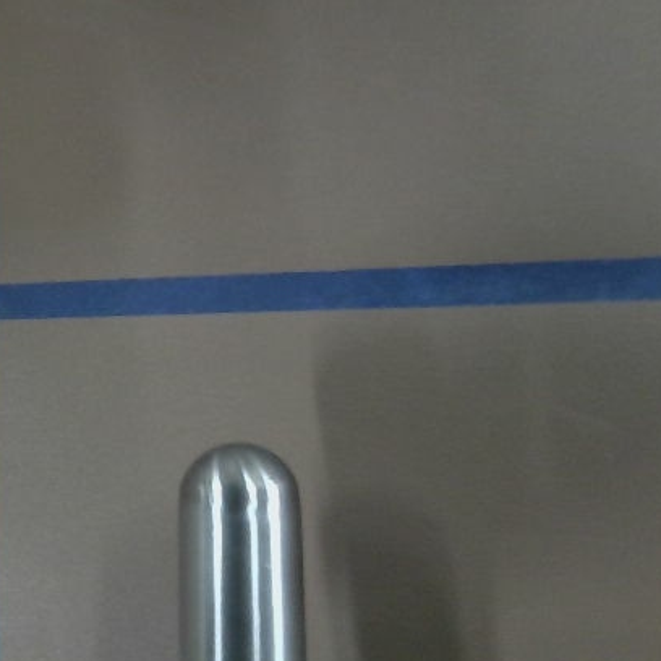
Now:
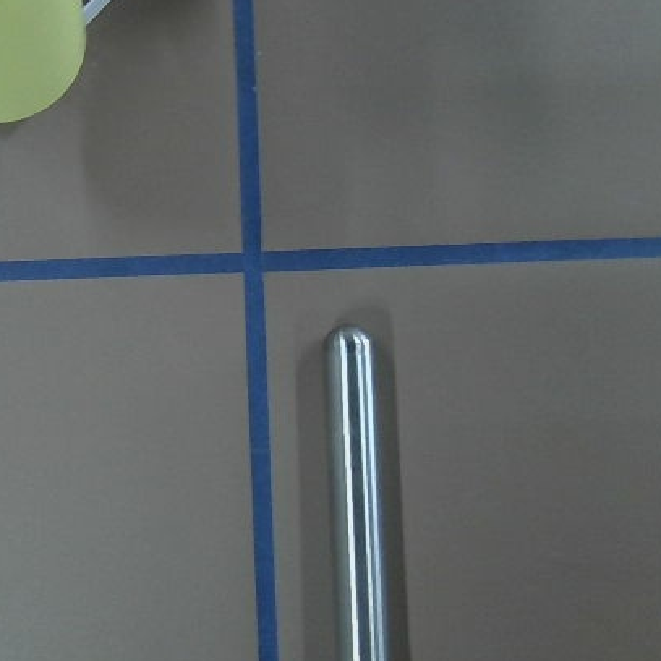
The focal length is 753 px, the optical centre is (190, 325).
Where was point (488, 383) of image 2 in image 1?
[387, 540]
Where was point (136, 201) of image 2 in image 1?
out of view
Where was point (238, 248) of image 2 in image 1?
out of view
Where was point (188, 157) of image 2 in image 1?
out of view
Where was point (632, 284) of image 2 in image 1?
out of view
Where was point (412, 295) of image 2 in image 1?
[242, 366]
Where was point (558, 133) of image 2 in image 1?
[522, 51]
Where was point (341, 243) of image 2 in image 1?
[116, 270]
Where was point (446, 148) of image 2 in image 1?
[303, 90]
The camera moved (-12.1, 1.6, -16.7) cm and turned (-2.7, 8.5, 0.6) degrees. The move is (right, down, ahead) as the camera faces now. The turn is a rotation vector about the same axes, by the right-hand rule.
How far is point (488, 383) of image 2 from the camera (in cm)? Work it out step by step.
Same point in image 1: (387, 540)
Lens distortion: small
With the camera's turn undone = (387, 540) rotated by (2.7, -8.5, -0.6) degrees = (272, 495)
Disparity in x = 272 - 488 = -216 px
Pixels from centre = 272 - 190 = 82 px
Depth = (focal length × move right - pixels from centre × move ahead) / disparity = (753 × (-12.1) - 82 × (-16.7)) / (-216) = (-9111.3 - (-1369.4)) / (-216) = -7741.9 / (-216) = 35.8 cm
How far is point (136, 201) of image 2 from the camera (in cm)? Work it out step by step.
Same point in image 1: out of view, so can't triangulate
Estimated depth ≈ 36.7 cm
